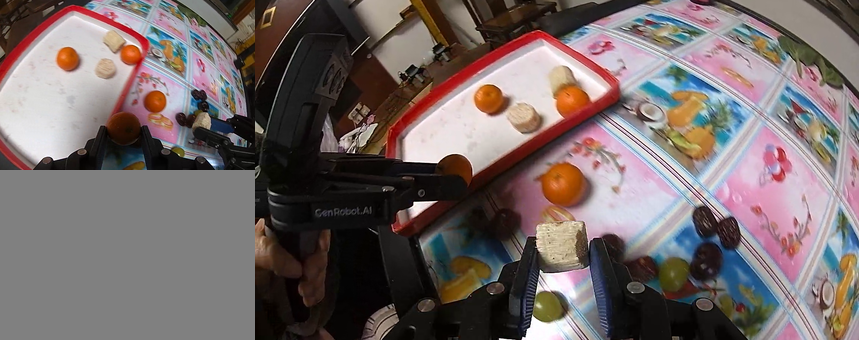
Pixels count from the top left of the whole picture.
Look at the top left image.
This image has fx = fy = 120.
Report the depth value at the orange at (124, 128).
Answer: Somewhere near 10.9 cm.
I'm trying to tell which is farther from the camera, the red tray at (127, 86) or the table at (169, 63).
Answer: The table.
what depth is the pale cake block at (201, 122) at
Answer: I'd say 13.1 cm.
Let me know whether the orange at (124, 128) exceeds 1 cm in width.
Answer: yes
